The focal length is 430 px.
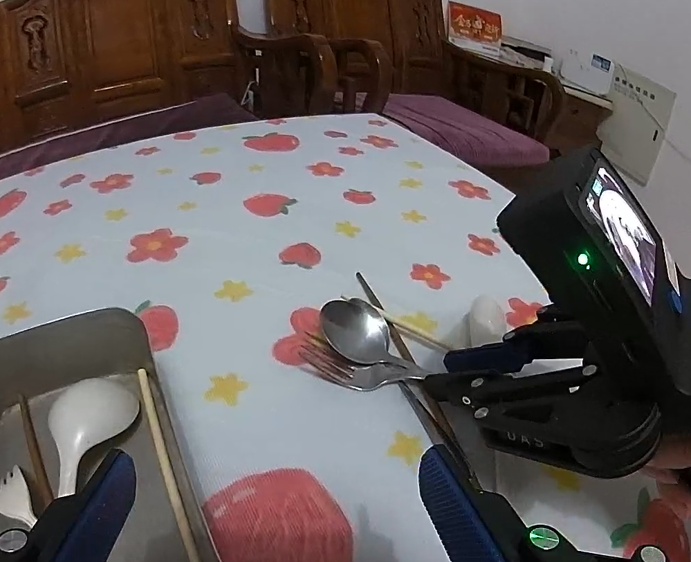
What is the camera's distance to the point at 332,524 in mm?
185

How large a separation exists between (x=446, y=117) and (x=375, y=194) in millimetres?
850

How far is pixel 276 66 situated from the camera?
907 millimetres

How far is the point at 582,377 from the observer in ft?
0.515

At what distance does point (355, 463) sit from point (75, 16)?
130.0 cm

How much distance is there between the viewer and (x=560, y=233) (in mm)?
123

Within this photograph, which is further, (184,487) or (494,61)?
(494,61)

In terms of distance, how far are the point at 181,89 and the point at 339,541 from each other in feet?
4.055

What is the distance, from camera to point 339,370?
0.869 ft

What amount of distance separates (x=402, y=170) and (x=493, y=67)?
1.048m

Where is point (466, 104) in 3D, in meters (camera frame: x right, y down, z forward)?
(0.462, -0.659, 1.444)

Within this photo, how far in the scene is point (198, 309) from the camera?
0.965ft

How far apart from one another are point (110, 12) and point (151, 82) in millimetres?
268

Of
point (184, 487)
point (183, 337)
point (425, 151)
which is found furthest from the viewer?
point (425, 151)

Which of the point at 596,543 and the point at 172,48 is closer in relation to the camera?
the point at 596,543

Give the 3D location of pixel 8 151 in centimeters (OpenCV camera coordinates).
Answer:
(-87.8, -39.5, 84.7)

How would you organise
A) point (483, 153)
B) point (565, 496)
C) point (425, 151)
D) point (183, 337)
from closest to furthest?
point (565, 496)
point (183, 337)
point (425, 151)
point (483, 153)

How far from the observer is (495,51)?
5.072 ft

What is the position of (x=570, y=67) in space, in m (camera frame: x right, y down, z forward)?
(0.994, -0.937, 1.480)

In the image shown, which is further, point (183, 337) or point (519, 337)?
point (183, 337)

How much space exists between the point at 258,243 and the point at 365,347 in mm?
153

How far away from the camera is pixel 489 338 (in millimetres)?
291

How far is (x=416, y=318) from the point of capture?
12.45 inches
